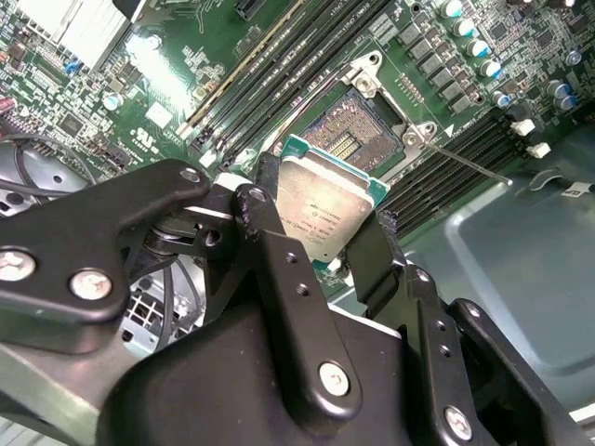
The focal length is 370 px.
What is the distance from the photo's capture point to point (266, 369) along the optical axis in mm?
67

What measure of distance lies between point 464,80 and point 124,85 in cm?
20.1

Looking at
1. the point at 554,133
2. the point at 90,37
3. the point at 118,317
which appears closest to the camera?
the point at 118,317

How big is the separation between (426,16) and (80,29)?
18.6cm

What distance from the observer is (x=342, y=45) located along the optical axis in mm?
204

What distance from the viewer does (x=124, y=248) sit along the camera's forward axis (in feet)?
0.277

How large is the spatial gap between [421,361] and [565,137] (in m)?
0.226

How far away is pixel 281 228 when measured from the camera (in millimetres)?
102

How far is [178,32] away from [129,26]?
0.027m

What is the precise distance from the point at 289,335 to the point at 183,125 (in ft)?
0.642

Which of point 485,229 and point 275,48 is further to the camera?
point 485,229

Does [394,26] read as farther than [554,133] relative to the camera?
No

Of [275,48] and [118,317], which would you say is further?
[275,48]

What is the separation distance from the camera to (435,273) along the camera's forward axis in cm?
24.1

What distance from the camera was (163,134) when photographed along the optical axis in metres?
0.235

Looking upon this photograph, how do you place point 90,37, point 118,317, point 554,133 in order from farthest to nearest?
point 554,133 > point 90,37 > point 118,317

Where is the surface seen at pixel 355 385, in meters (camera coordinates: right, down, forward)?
(0.010, 0.029, 0.065)

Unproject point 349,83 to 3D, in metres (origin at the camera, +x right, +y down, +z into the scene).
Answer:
(0.031, -0.081, 0.214)

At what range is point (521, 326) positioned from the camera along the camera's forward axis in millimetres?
179

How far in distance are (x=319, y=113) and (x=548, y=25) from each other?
133 mm

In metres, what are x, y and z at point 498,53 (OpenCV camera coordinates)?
(0.115, -0.095, 0.206)

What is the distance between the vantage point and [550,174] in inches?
8.72

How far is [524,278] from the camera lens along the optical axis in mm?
194
